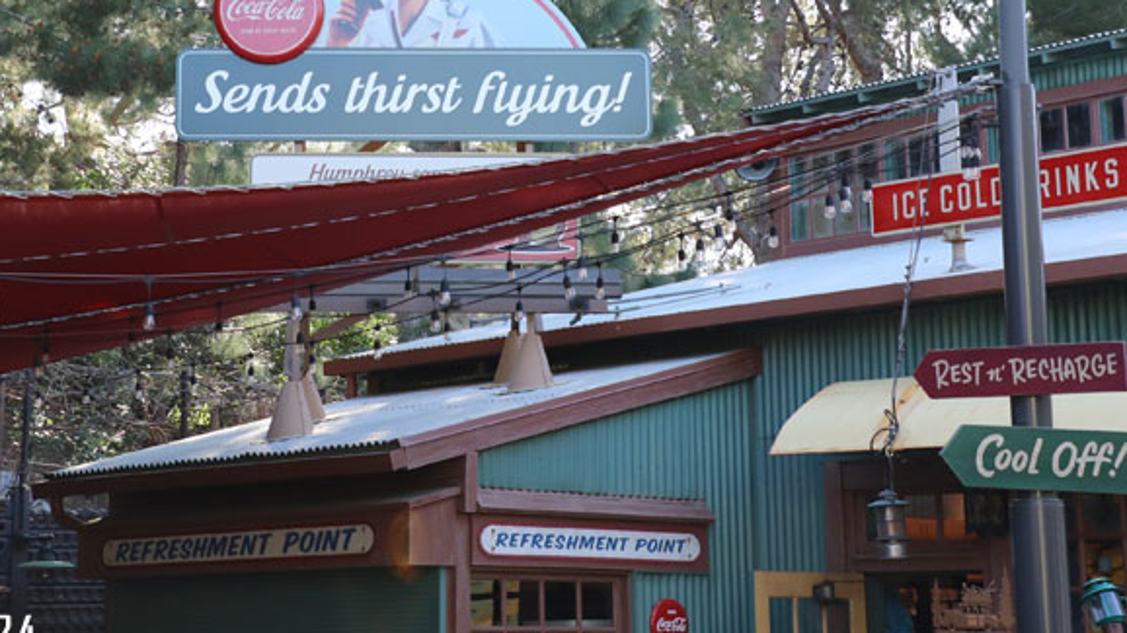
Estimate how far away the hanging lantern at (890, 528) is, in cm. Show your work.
Opposite edges: (887, 489), (889, 560)
Physical size ≈ 38.0 cm
Size in pixels = sqrt((889 - 887)^2 + (560 - 489)^2) = 71 px
Focal length ≈ 2000 px
Depth = focal length * physical size / size in pixels = 2000 * 38.0 / 71 = 1070.4 cm
